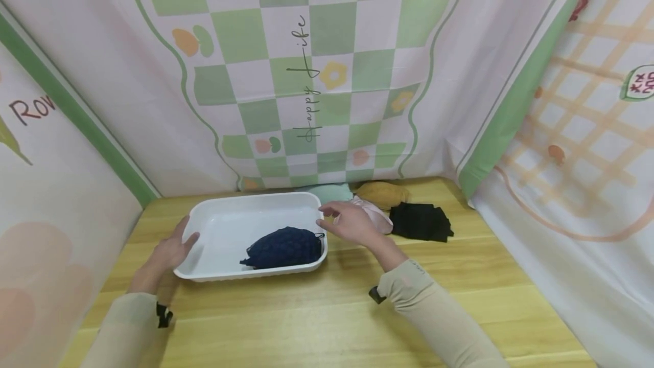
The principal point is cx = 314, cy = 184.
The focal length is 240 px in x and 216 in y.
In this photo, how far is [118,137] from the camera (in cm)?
60.4

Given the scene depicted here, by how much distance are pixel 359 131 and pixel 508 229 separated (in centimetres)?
47.5

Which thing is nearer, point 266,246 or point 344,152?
point 266,246

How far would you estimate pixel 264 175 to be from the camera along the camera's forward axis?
72.5cm

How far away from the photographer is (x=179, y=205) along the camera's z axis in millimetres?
795

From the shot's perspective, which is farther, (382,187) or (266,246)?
(382,187)

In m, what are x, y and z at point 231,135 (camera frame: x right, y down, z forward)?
(-0.207, -0.135, 0.607)

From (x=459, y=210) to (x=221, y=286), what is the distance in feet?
2.260

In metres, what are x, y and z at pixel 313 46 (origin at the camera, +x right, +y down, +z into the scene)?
(-0.003, -0.294, 0.468)

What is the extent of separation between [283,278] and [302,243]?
131 mm

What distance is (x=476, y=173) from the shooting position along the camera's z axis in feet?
2.143

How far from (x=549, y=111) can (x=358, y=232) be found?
1.550 feet

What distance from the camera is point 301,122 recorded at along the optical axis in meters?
0.596

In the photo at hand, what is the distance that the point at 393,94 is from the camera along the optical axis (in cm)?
55.5

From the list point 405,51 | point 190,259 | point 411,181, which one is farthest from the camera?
point 411,181

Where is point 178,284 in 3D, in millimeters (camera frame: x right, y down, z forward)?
(-322, 263, 577)

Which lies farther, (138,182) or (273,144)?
(138,182)

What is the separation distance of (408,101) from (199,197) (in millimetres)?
728

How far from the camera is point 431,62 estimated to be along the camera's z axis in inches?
20.61

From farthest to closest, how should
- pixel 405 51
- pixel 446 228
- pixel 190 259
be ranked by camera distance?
pixel 446 228 → pixel 190 259 → pixel 405 51

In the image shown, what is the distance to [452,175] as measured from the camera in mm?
801

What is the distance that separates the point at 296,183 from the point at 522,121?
584 mm

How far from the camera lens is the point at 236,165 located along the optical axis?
2.307 feet
